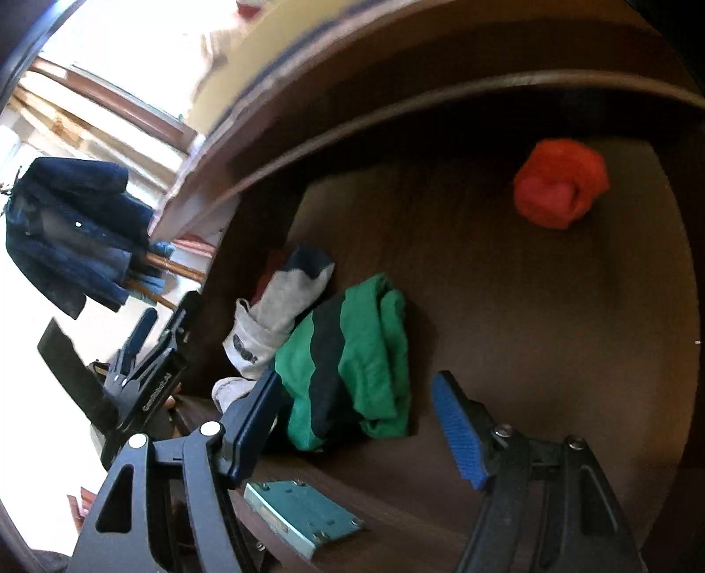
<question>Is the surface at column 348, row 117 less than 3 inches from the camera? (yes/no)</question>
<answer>no</answer>
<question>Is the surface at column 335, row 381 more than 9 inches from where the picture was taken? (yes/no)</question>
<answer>no</answer>
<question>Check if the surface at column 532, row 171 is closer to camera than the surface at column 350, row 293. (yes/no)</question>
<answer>yes</answer>
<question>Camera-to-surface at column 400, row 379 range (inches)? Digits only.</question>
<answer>6.4</answer>
